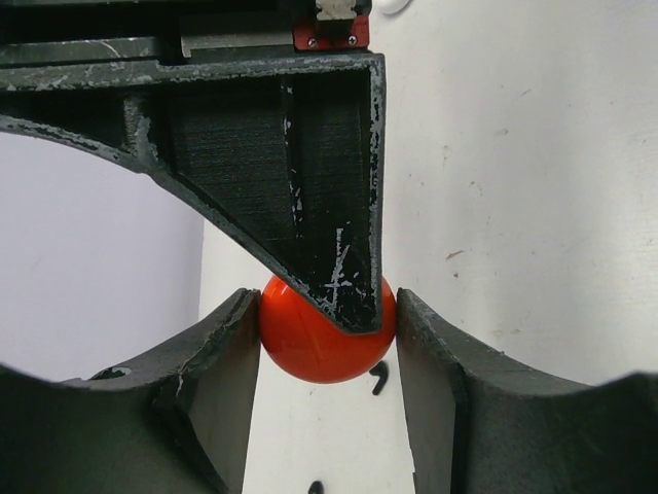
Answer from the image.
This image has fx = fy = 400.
1. Find the distance between the spot at (116, 325) and the camera. Give it in inches.
23.2 inches.
2. Work out how far the spot at (625, 457) is from the spot at (116, 325). Give it in inches.
25.8 inches.
3. Between the spot at (625, 457) and the spot at (461, 415), which is nearer the lens?
The spot at (625, 457).
4. Between the spot at (208, 391) and the spot at (523, 161), which is further from where the shot was taken?
The spot at (523, 161).
5. Verify: the spot at (73, 198) has smaller depth from the camera than the spot at (568, 270).
No.
6. how far between the spot at (461, 415) and the spot at (568, 270)
Give it in inches.
8.7 inches.
